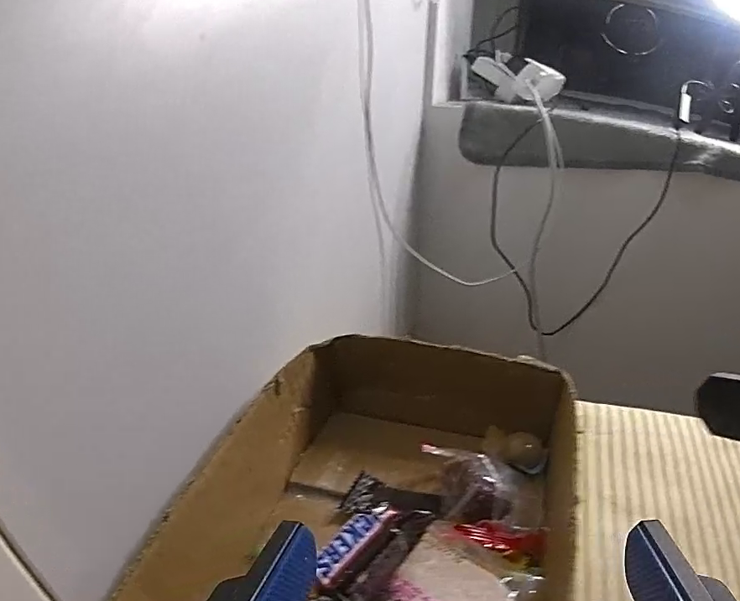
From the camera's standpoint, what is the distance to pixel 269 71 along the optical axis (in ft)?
0.94

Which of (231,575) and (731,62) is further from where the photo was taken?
(731,62)

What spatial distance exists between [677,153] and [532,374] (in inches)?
17.20

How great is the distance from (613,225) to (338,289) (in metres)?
0.38

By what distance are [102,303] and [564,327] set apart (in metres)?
0.62

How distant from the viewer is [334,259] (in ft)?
1.41

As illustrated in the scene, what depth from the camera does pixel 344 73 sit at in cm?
38.8

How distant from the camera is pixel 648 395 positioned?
2.219 feet

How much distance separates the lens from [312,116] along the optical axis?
0.35 meters

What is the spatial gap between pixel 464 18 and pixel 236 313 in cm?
71.0

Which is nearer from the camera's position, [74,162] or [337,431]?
[74,162]

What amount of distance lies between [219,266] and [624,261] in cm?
54.2

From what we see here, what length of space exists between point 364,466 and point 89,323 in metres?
0.19

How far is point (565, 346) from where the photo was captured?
2.281 ft

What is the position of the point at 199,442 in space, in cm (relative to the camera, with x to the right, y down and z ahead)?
(-9.3, 7.2, 25.9)

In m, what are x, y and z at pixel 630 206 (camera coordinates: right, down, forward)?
(0.323, -0.131, 0.593)

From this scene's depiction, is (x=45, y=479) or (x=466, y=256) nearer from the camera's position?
(x=45, y=479)

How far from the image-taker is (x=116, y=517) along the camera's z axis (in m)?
0.19

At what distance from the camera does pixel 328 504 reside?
0.28 meters

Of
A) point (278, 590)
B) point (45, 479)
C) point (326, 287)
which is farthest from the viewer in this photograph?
point (326, 287)

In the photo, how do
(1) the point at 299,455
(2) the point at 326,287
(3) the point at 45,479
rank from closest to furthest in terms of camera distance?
(3) the point at 45,479 < (1) the point at 299,455 < (2) the point at 326,287

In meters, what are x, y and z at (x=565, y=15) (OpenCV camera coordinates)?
(0.478, -0.804, 1.184)

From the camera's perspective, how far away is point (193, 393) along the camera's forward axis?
0.835 feet
